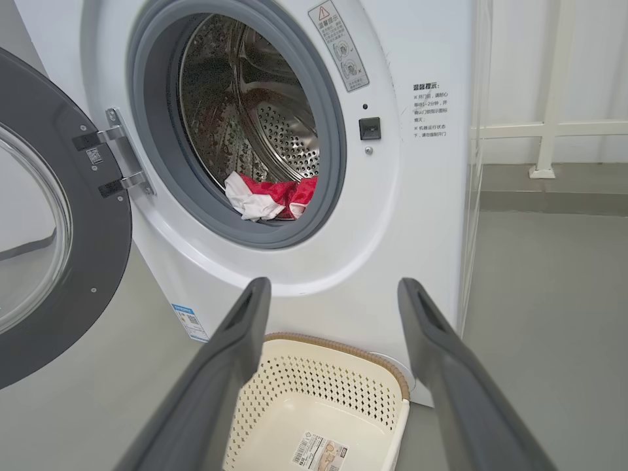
the pale wall at pixel (625, 59) z-depth	91.8 cm
point (572, 237) z-depth	89.2 cm
point (224, 277) z-depth	58.4 cm
point (496, 231) z-depth	99.5 cm
point (504, 80) z-depth	108.6 cm
point (39, 445) z-depth	62.0 cm
point (421, 76) distance to camera	28.9 cm
distance camera to point (8, 335)	42.8 cm
